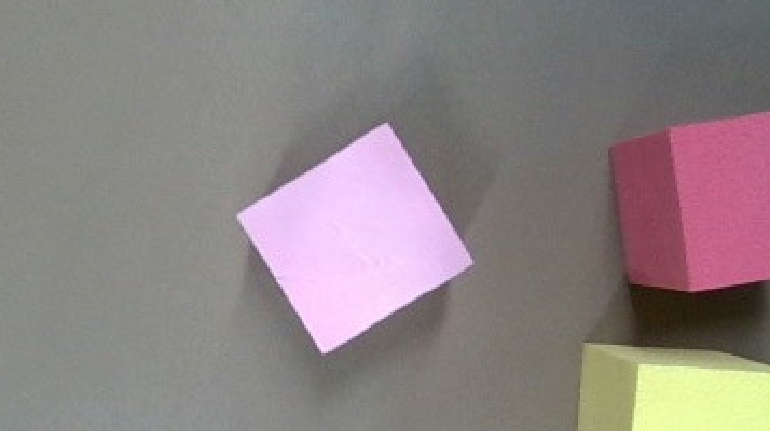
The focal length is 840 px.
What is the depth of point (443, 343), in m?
0.36
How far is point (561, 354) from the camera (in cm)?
36.0
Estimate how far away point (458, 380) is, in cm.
36.1
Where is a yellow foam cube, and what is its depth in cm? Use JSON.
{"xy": [686, 429], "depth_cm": 29.8}
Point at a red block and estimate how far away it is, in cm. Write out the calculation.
Location: (734, 201)
Edges: (718, 122), (745, 283)
Span in pixels = sqrt((745 - 718)**2 + (283 - 122)**2) = 163 px
Actual span ~ 5.9 cm
Distance from the camera = focal length * actual span / span in pixels = 840 * 5.9 / 163 = 30.4 cm
